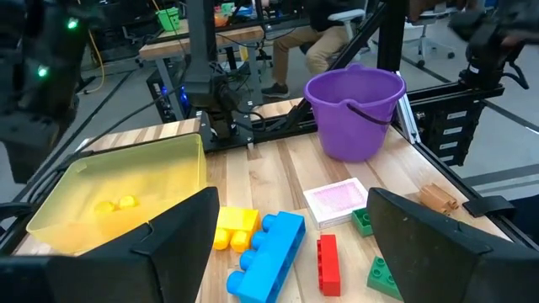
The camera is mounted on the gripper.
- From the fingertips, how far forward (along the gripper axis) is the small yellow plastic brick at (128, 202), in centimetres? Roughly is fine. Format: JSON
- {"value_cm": 28}
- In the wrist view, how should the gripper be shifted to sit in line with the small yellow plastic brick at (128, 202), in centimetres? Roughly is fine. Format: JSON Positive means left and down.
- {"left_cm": 23, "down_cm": 16}
